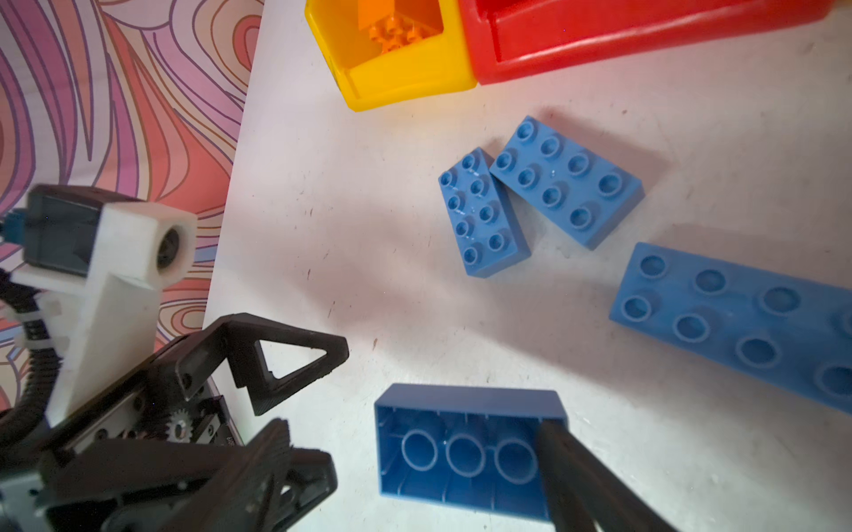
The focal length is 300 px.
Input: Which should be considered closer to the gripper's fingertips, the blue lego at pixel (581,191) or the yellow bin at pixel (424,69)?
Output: blue lego
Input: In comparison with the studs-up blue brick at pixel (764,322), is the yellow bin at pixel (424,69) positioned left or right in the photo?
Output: left
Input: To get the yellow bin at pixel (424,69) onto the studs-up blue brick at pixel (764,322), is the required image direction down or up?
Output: down
